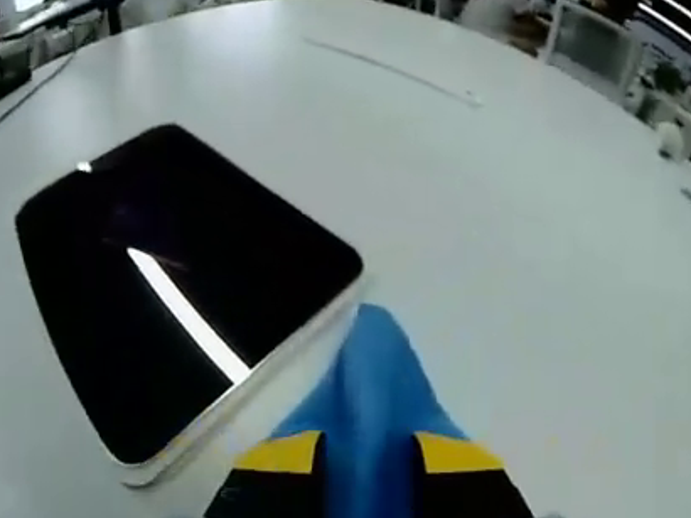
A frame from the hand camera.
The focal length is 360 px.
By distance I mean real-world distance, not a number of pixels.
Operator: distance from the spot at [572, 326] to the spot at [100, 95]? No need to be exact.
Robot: 51 cm
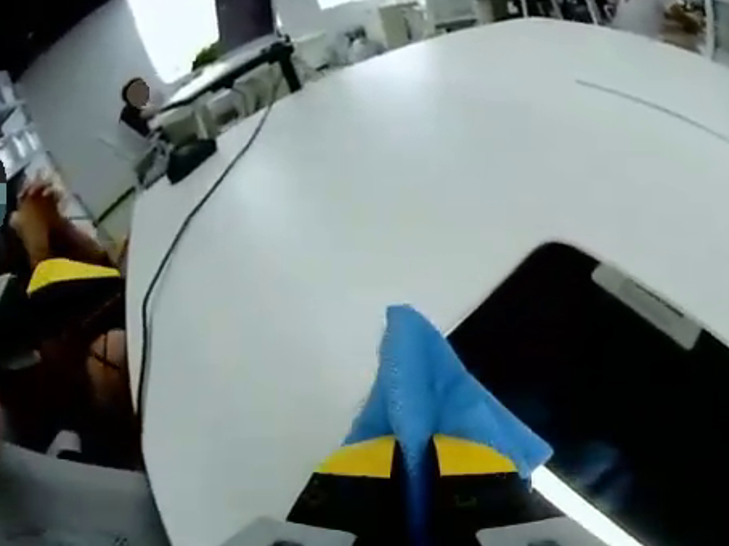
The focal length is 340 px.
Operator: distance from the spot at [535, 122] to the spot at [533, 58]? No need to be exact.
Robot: 27 cm
